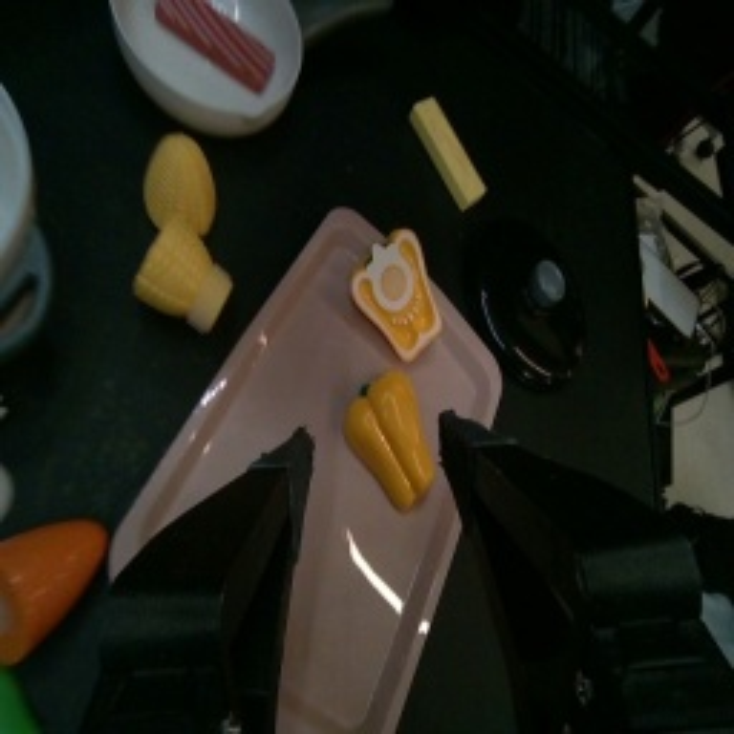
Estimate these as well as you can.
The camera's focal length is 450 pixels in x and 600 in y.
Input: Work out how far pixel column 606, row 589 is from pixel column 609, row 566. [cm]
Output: Straight line: 0.3 centimetres.
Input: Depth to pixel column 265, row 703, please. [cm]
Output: The depth is 9.7 centimetres.
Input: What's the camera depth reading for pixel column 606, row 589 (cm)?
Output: Estimated at 7.1 centimetres.
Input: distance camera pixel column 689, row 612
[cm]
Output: Roughly 7.2 centimetres.
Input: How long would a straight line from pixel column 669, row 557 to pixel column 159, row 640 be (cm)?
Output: About 8.2 centimetres, straight-line.
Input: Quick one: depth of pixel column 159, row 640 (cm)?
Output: Estimated at 6.8 centimetres.
